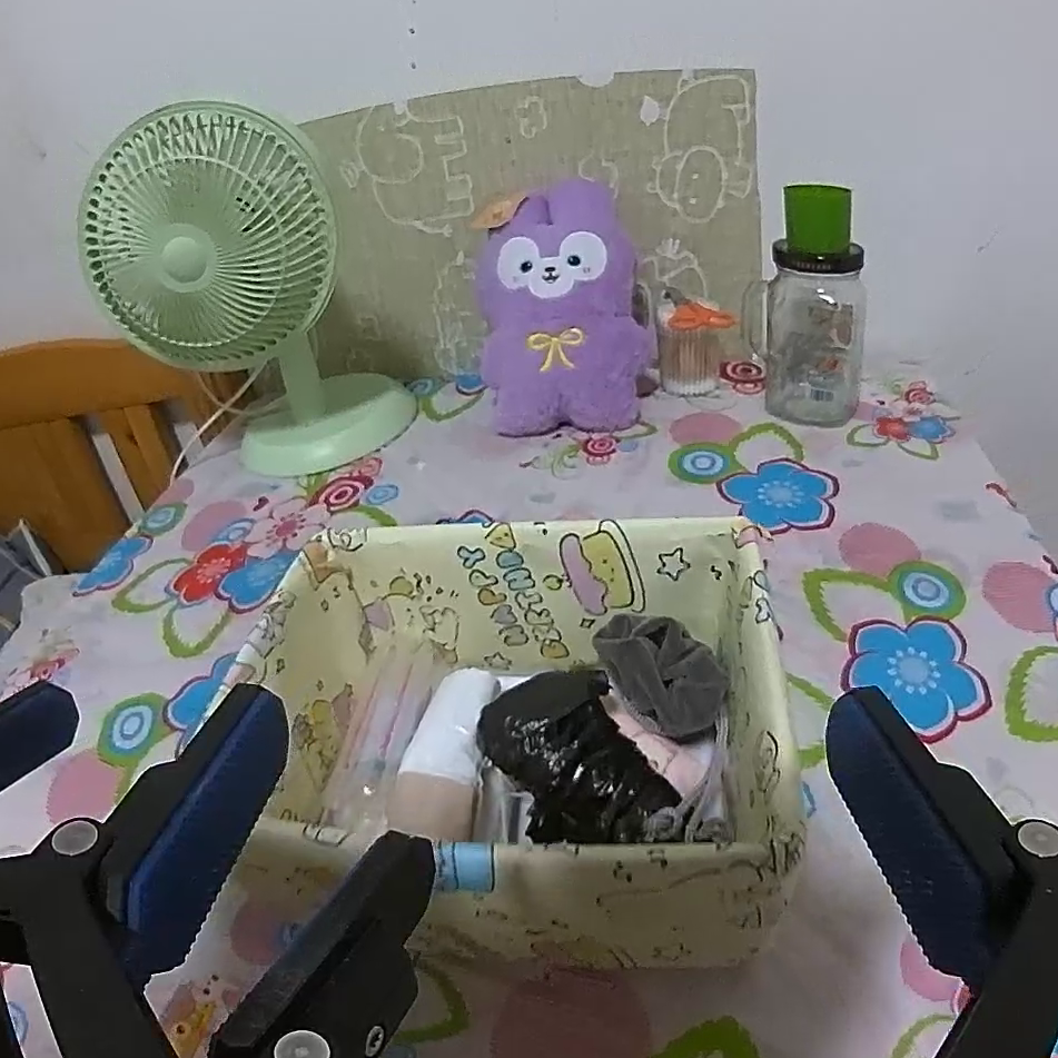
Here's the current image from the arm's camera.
Moving the purple plush toward the yellow cartoon-print fabric box at [502, 594]: up or down, as seen in the picture?
down
Do you think the purple plush is too wide for the gripper fingers if they open to 0.06 m? Yes or no?
yes
What is the depth of the purple plush relative to the yellow cartoon-print fabric box at [502, 594], as seen from the camera: farther or closer?
farther
